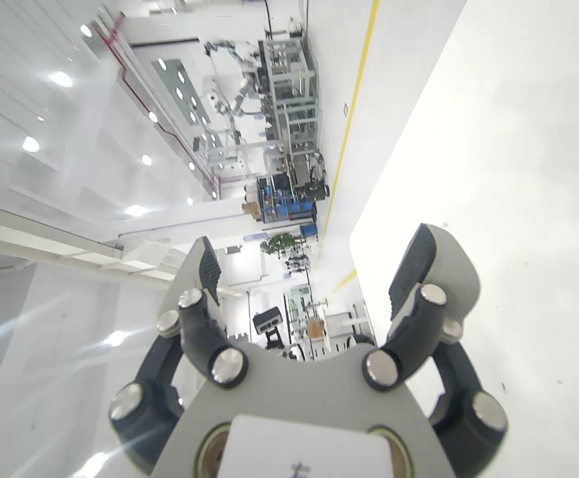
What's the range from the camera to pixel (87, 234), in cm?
Pixel (87, 234) is at a depth of 410.5cm.
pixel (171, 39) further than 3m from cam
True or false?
true
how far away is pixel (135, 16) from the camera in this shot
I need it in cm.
From where the picture was taken, pixel (135, 16) is about 417.2cm away.
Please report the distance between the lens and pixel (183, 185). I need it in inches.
In this image, the depth of pixel (183, 185) is roughly 239.8in.
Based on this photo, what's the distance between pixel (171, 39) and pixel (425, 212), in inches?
Pixel (425, 212) lies at a distance from pixel (171, 39) of about 258.2in.
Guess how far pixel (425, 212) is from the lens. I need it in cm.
In camera coordinates, pixel (425, 212) has a depth of 34.0cm.
